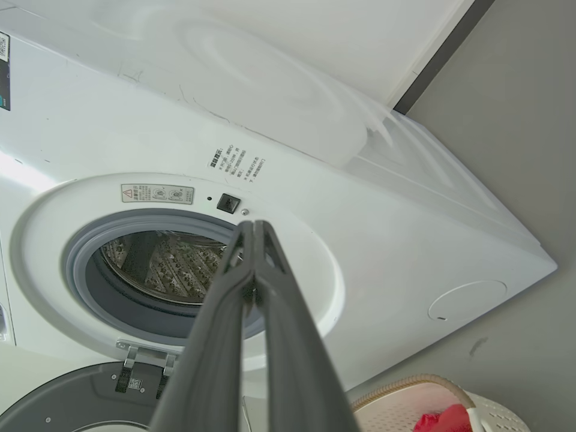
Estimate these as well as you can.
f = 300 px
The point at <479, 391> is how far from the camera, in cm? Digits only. 50.2
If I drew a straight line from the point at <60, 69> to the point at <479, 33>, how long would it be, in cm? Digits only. 89.0
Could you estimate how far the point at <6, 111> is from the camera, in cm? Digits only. 22.3
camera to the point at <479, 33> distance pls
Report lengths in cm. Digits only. 74.2
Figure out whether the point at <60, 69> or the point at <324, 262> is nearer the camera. point at <60, 69>
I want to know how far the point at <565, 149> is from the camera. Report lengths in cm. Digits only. 50.9
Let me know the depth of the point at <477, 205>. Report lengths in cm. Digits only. 45.8
